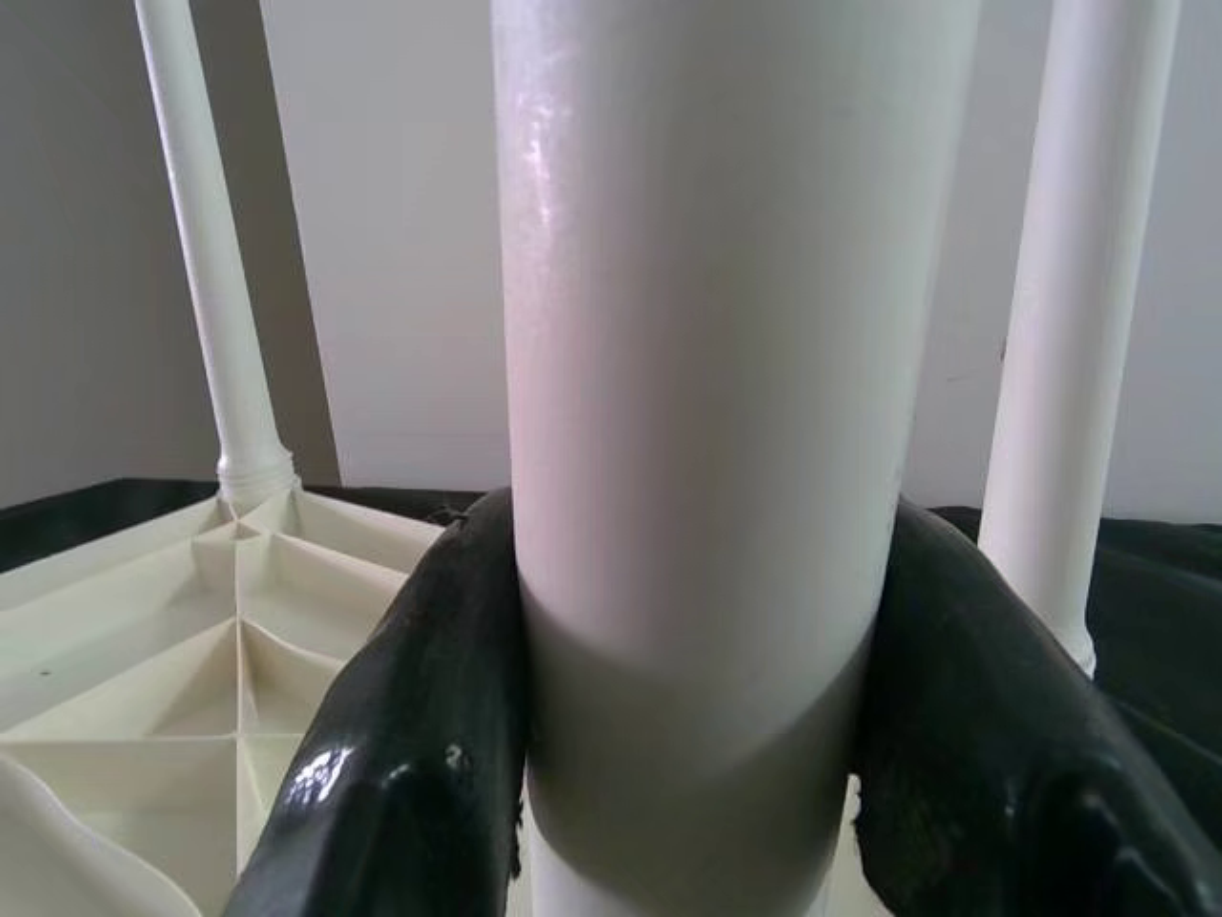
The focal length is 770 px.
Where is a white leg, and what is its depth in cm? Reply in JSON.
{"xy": [728, 167], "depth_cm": 5.4}
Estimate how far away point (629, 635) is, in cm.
6.3
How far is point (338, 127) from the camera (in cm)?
50.5
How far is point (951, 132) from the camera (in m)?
0.060
